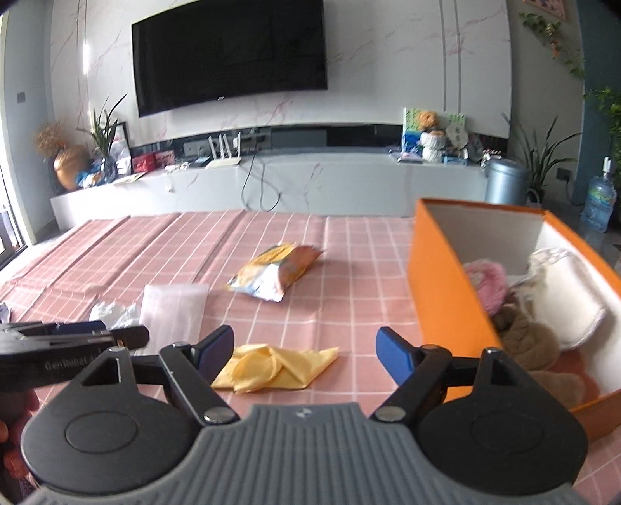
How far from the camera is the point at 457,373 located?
0.08 metres

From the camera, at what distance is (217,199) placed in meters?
1.61

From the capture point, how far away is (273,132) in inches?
64.40

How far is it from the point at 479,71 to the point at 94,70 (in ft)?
8.74

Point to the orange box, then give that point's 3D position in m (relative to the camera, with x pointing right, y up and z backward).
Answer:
[438,279], at (0.122, -0.016, -0.252)

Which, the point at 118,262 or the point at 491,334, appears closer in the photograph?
the point at 491,334

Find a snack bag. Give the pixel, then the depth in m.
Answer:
(275, 272), 0.359 m

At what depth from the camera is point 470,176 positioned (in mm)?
1392

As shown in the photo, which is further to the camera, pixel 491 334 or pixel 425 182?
pixel 425 182

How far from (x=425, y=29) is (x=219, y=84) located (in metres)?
1.25

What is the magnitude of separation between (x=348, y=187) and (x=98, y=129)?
1.75m

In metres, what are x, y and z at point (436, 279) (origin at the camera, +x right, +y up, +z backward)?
(0.124, -0.017, -0.258)

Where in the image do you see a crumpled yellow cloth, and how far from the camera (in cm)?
[271,367], 26.1 cm

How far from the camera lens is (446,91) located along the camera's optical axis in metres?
1.37

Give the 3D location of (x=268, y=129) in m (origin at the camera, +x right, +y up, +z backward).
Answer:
(-0.234, 0.801, -1.628)

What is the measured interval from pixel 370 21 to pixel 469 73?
665 millimetres

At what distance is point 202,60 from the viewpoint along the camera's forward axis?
1310 mm

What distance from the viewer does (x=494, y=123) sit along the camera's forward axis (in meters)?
1.41

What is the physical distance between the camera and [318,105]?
1.52 m

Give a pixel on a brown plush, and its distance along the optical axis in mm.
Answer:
(523, 338), 213 mm

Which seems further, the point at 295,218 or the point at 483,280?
the point at 295,218

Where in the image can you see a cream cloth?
(562, 303)

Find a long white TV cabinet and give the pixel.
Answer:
(310, 178)
